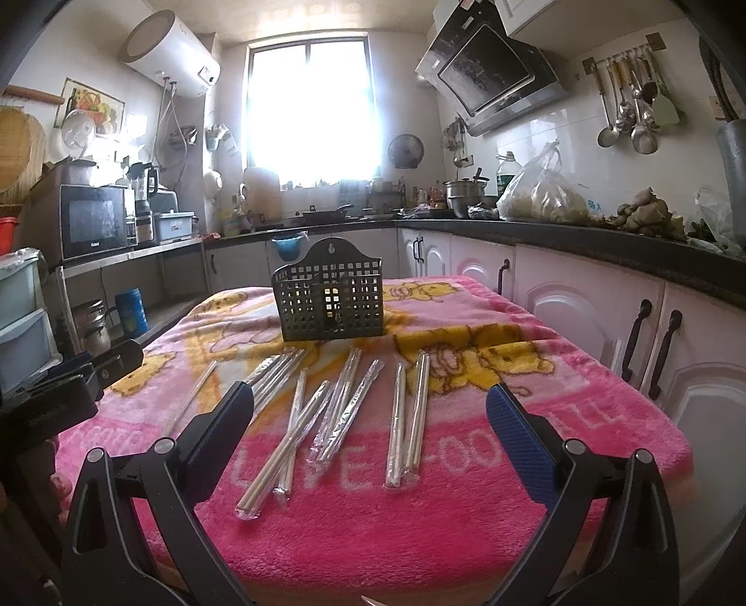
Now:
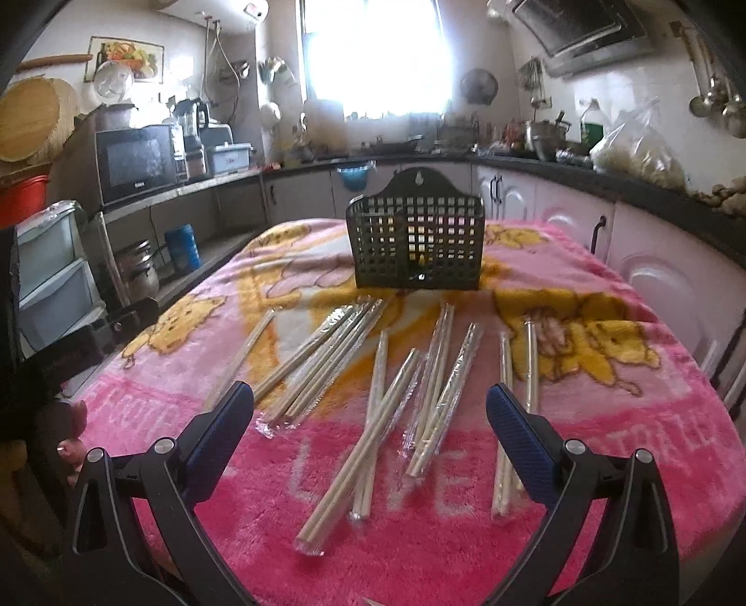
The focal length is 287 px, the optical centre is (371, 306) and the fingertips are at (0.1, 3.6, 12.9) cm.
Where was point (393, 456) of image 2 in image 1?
[308, 452]
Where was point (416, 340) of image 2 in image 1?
[328, 376]
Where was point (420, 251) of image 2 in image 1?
[335, 309]
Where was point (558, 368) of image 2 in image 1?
[448, 385]
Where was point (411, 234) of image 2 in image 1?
[328, 295]
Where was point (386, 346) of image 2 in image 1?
[304, 381]
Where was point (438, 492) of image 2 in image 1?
[343, 473]
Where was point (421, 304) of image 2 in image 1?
[335, 351]
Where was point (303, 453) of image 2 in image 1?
[242, 456]
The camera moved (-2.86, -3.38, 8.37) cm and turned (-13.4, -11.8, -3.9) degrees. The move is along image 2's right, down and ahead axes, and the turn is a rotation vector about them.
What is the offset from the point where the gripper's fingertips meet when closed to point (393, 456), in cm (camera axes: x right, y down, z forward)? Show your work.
In image 1: (308, 452)
Lens distortion: large, but it mostly cancels out here
With the camera's turn undone = (308, 452) rotated by (13.4, 11.8, 3.9) degrees = (364, 371)
Shift in y = 371 - 456 = -85 px
Pixels from centre = 371 - 306 = 65 px
Depth = (focal length * move down - pixels from centre * move ahead) / shift = (287 * (-3.38) - 65 * 8.37) / (-85) = (-970.06 - 544.05) / (-85) = -1514.11 / (-85) = 17.8 cm
Right of the camera ~ 1.5 cm
Down from the camera ~ 10.3 cm
From the fingertips = (right, down, depth) - fingertips = (1.5, 10.3, 17.8) - (0.1, 3.6, 12.9) = (1.4, 6.7, 4.9) cm
Between the fingers? no
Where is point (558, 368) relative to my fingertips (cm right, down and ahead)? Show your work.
In image 1: (448, 385)
Lens distortion: too large to triangulate
Depth by eye ~ 23.1 cm
Right of the camera ~ 18.2 cm
Down from the camera ~ 6.0 cm
From the fingertips = (right, down, depth) - fingertips = (18.2, 6.0, 23.1) - (0.1, 3.6, 12.9) = (18.1, 2.4, 10.2) cm
Between the fingers? no
